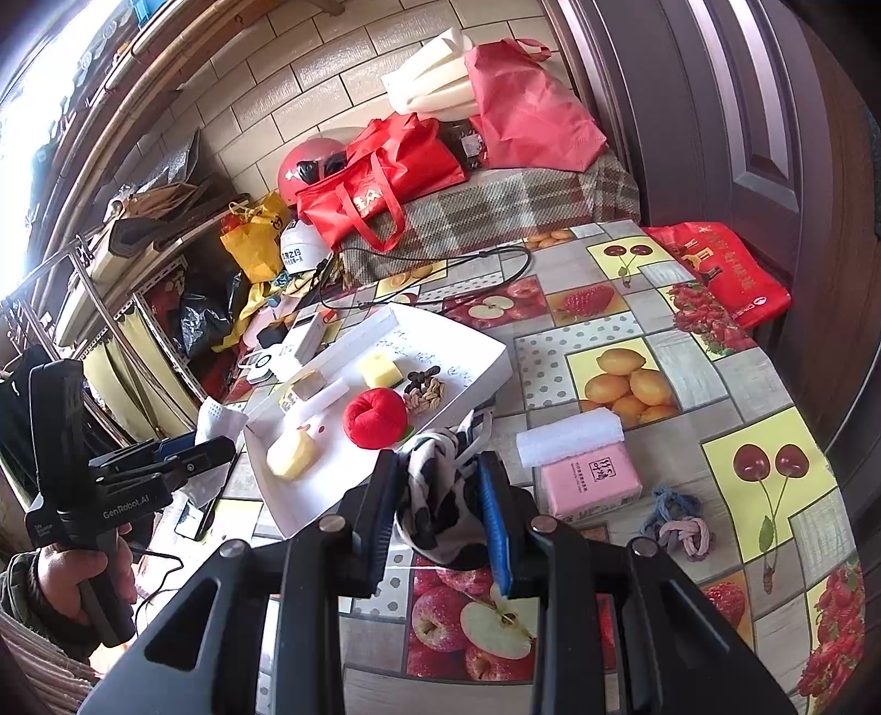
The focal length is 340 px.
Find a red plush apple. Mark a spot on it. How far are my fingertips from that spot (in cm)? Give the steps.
Where the fingertips would meet: pixel (440, 465), depth ≈ 12.9 cm
Red plush apple: pixel (375, 417), depth ≈ 33.8 cm
Forward = object depth - fingertip depth = 33.8 - 12.9 = 20.9 cm
Right of the fingertips ≈ -6.4 cm
Down from the fingertips ≈ 0.9 cm
Straight-line distance = √(forward² + right² + down²) = √(20.9² + (-6.4)² + 0.9²) = 21.9 cm
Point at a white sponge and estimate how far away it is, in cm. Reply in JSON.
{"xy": [570, 438], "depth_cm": 25.4}
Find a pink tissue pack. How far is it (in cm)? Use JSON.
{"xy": [589, 482], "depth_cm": 22.8}
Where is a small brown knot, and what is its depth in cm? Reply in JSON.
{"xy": [424, 394], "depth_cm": 36.8}
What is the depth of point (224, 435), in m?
0.200
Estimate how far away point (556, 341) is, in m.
0.395
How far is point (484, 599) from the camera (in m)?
0.213
